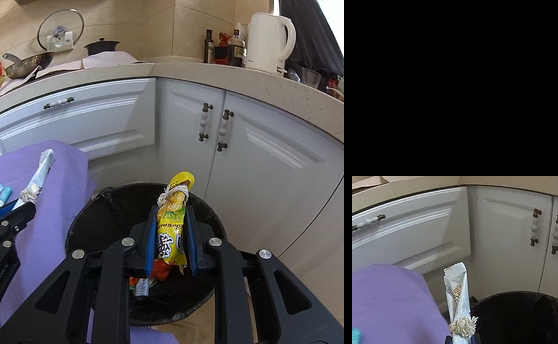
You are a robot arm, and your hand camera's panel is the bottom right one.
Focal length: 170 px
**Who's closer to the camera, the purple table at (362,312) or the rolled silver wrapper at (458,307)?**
The rolled silver wrapper is nearer.

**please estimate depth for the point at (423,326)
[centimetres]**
Approximately 18.7 cm.

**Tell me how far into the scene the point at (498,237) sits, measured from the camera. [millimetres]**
Approximately 644 mm.

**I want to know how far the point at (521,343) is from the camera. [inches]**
14.1 in, roughly.

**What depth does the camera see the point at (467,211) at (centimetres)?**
68.8 cm from the camera.

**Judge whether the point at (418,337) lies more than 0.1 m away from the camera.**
Yep

